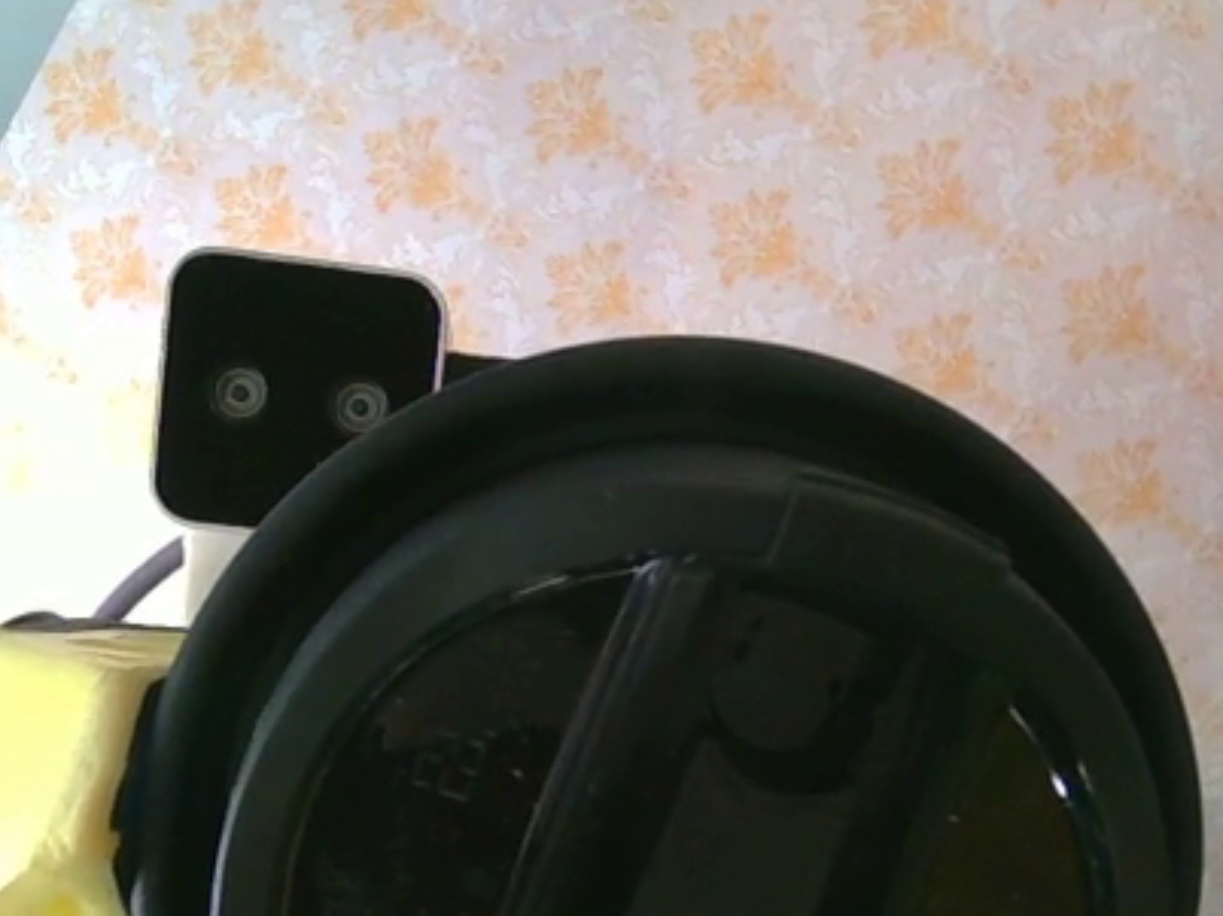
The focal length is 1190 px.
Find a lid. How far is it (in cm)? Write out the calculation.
Pixel: (695, 896)
Opposite edges: (217, 879), (1172, 879)
Span in the image = 1172 - 217 = 955 px
Actual span ≈ 7.0 cm
Distance = focal length · actual span / span in the image = 1190 · 7.0 / 955 = 8.7 cm
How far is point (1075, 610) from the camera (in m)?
0.092
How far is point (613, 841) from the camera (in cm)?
8.5
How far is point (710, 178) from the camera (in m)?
0.652
